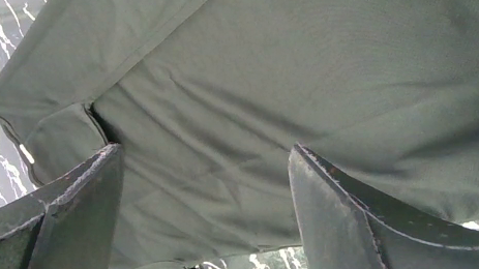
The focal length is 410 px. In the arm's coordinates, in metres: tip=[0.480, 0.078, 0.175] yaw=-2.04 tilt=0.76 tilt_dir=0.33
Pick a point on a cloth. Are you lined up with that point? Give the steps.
Cloth: pixel (264, 0)
Spot straight below the gripper: (343, 56)
Error right in the picture ≈ -0.060 m
Error up in the picture ≈ 0.034 m
Picture right, in the arm's axes = (cos(yaw), sin(yaw)) = (cos(-2.04), sin(-2.04)) = (-0.452, -0.892)
Picture up, in the arm's axes = (-sin(yaw), cos(yaw)) = (0.892, -0.452)
Move = error right * picture right + error up * picture up = -0.060 * (-0.452, -0.892) + 0.034 * (0.892, -0.452) = (0.057, 0.038) m
Goal = tip + move = (0.480, 0.078) + (0.057, 0.038) = (0.537, 0.116) m
Distance to move = sqrt(0.057^2 + 0.038^2) = 0.069 m
Lined up (within 0.02 m)? 0.069 >= 0.02, so no
